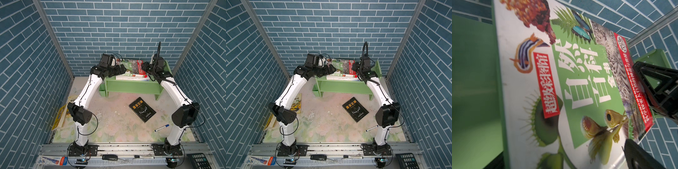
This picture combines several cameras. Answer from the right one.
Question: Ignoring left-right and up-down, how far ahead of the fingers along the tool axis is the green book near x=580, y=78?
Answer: The green book near x=580, y=78: 4 centimetres.

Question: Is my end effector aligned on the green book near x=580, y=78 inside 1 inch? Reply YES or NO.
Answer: NO

